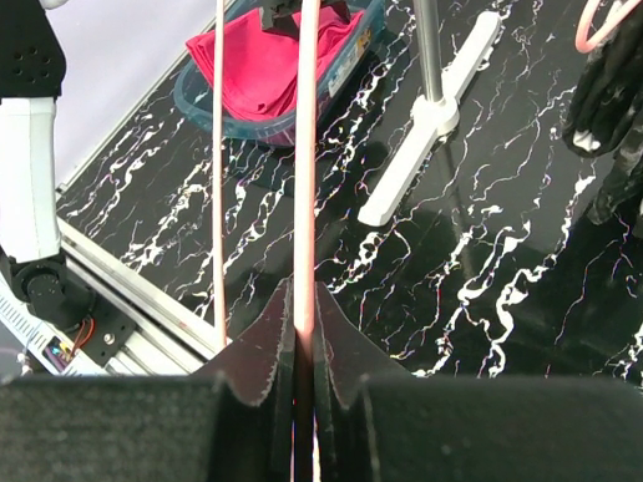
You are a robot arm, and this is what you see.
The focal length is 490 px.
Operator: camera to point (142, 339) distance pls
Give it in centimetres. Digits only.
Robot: 63.0
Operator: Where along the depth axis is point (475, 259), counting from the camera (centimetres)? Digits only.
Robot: 54.9
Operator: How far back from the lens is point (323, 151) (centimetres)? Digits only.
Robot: 69.2
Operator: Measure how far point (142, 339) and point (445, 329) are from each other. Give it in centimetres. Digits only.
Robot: 38.0
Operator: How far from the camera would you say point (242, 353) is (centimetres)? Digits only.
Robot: 8.7
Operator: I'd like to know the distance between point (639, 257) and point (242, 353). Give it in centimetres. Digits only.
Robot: 53.1
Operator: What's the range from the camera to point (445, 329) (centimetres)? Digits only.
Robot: 52.3
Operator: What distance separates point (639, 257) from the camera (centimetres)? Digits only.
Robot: 49.8
